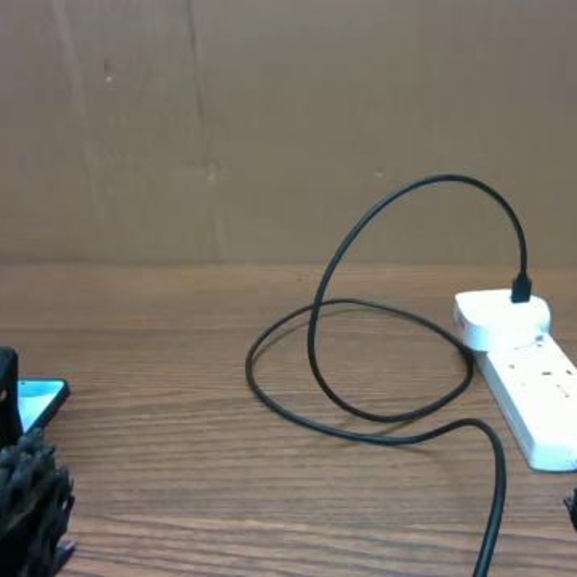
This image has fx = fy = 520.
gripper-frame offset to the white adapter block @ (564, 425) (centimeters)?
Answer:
14.8 centimeters right; 14.6 centimeters down; 19.2 centimeters forward.
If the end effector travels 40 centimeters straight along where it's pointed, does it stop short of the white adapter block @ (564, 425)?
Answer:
No.
